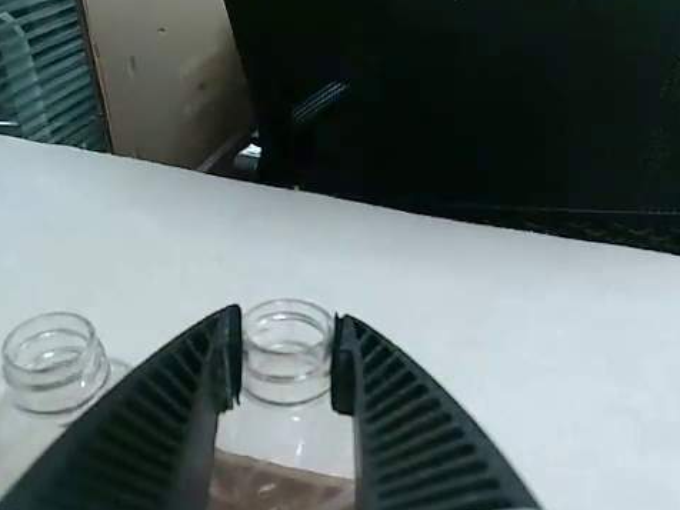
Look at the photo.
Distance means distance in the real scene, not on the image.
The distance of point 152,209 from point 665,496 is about 32.1 cm.
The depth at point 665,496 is 24.6 cm.
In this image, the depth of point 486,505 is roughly 8.7 cm.
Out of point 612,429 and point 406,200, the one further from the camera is point 406,200.
